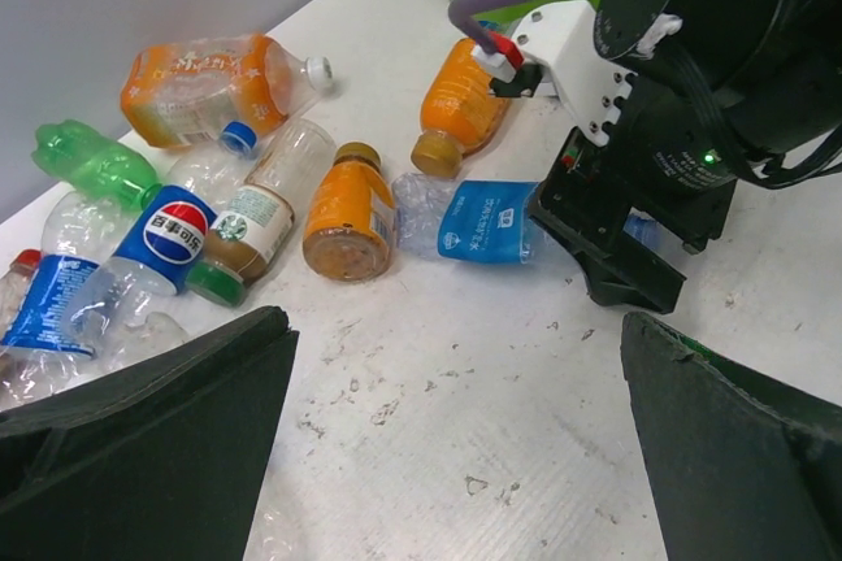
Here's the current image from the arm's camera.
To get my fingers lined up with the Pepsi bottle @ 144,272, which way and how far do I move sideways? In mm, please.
Left: 254 mm.
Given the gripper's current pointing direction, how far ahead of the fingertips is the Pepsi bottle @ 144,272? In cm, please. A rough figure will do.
18 cm.
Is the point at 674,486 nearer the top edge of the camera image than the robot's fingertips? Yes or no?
No.
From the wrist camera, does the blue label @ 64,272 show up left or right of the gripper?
Left.
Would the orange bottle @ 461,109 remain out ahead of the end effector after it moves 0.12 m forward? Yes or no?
Yes.
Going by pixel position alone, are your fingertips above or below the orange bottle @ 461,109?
Below.
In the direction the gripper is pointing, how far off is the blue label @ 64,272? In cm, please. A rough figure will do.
19 cm.
